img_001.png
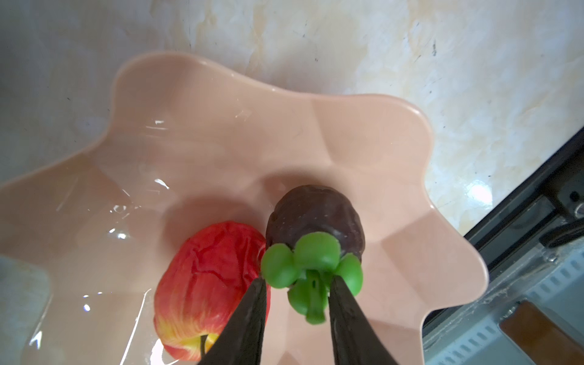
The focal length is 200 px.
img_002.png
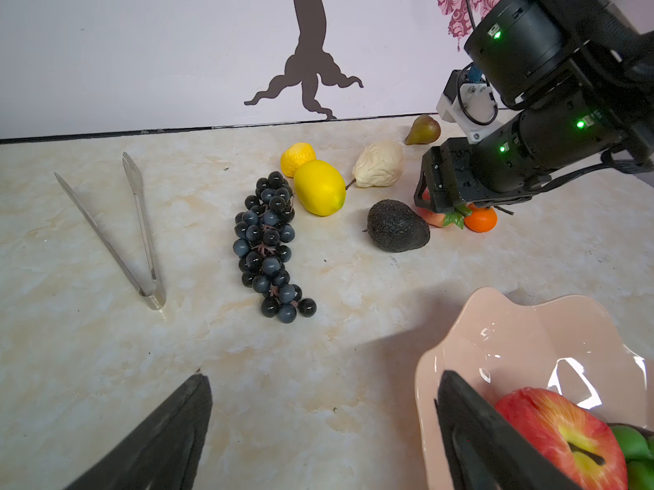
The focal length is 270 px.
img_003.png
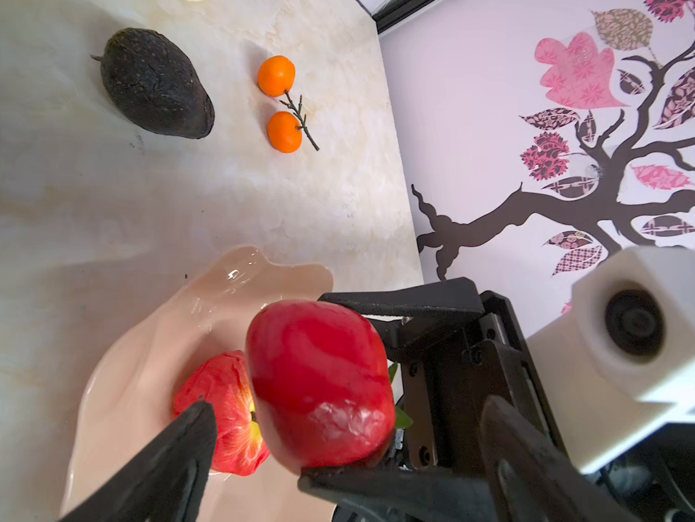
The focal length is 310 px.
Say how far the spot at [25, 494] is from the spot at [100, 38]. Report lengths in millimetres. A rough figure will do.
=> That's roughly 268 mm.
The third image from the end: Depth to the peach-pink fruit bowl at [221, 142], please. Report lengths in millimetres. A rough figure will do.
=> Approximately 114 mm.
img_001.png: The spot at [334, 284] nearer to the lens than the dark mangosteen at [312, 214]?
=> Yes
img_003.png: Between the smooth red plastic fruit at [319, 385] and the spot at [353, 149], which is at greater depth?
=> Looks like the spot at [353, 149].
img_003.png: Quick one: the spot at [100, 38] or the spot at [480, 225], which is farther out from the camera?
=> The spot at [480, 225] is the farther one.
